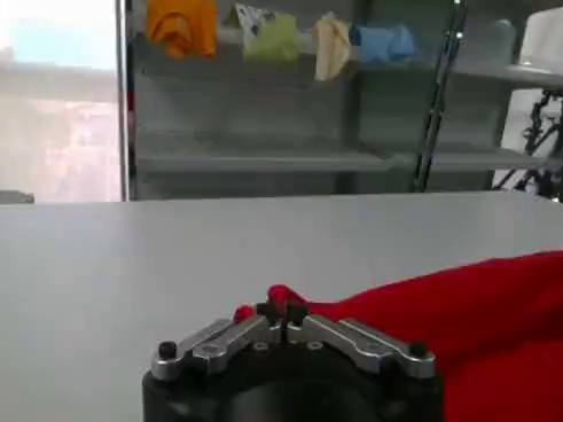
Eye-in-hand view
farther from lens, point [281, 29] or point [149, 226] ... point [281, 29]
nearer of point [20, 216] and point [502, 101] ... point [20, 216]
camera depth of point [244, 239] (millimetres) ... 469
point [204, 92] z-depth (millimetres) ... 1397
